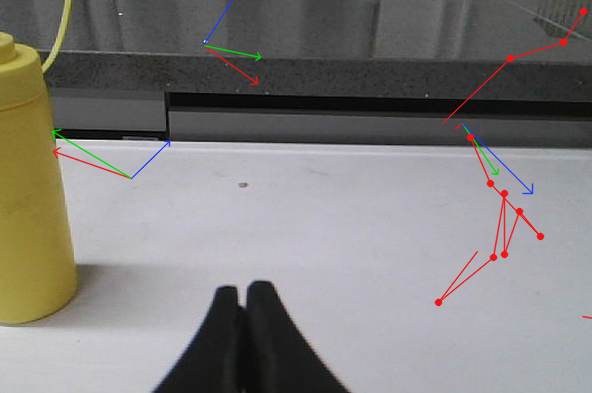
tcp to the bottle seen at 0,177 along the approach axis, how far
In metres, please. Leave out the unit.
0.184

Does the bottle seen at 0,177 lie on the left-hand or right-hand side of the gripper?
left

